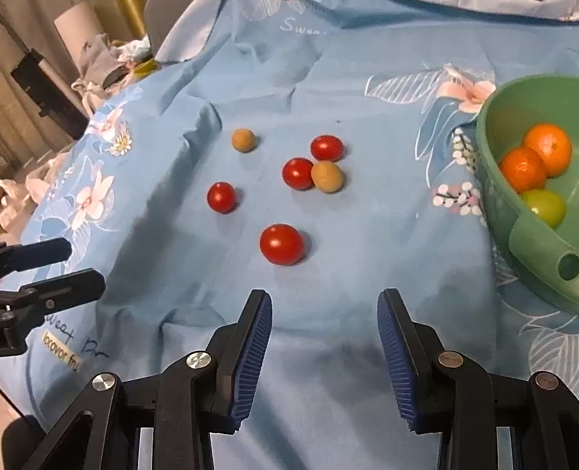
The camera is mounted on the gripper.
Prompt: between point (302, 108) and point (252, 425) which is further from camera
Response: Point (302, 108)

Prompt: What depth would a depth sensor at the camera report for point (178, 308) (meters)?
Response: 0.224 m

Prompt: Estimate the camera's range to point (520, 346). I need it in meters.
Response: 0.153 m

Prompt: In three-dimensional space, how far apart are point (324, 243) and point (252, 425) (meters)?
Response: 0.141 m

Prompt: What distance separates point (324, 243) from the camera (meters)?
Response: 0.249 m

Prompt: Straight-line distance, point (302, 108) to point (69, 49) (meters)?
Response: 1.132 m

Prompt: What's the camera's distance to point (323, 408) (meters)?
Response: 0.169 m

